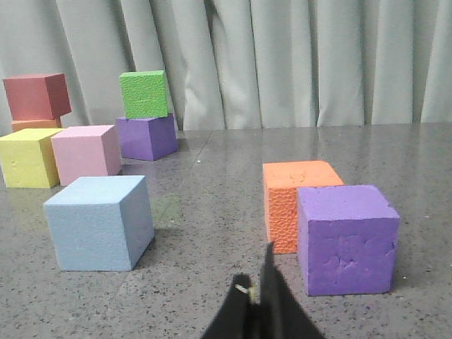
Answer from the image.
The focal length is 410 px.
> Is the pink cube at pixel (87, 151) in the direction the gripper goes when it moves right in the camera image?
No.
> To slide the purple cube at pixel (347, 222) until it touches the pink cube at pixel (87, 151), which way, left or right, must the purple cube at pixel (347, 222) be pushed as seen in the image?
Left.
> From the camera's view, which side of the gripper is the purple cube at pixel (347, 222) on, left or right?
Right.
